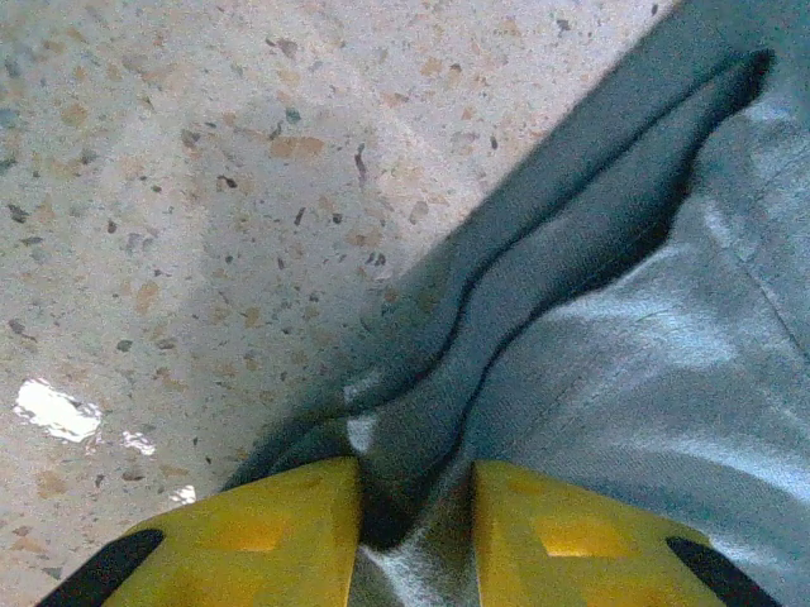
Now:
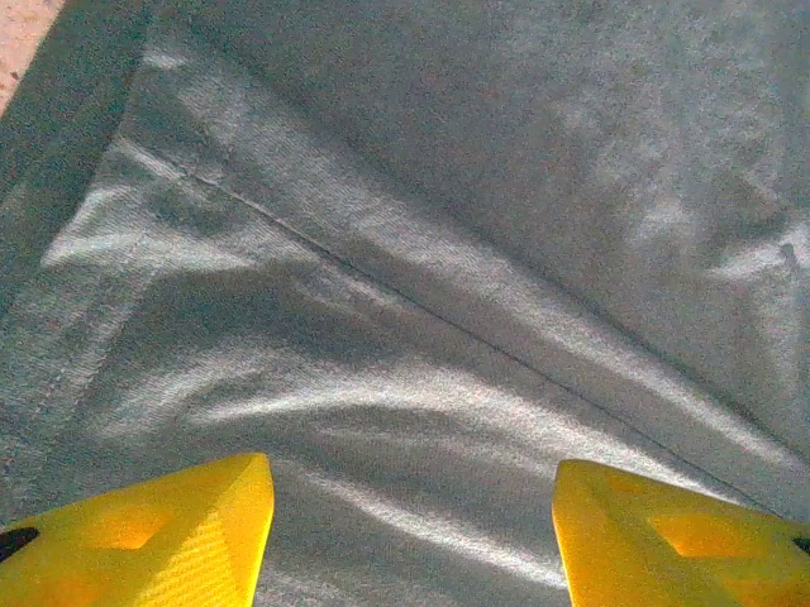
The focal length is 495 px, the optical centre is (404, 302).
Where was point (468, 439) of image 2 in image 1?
out of view
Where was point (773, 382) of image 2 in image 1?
out of view
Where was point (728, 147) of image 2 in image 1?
out of view
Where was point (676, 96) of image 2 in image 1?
out of view
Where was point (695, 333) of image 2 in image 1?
out of view
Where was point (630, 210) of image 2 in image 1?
out of view
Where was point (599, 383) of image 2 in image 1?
out of view
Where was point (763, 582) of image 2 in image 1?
on the gripper
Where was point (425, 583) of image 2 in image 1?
out of view
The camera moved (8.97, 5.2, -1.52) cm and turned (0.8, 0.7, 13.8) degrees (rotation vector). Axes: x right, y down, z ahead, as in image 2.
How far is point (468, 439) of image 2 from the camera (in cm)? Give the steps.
Match in image 1: out of view, so can't triangulate
Depth by eye: about 15.1 cm
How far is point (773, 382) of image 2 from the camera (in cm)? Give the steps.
Match in image 1: out of view, so can't triangulate
Depth by eye: about 18.6 cm
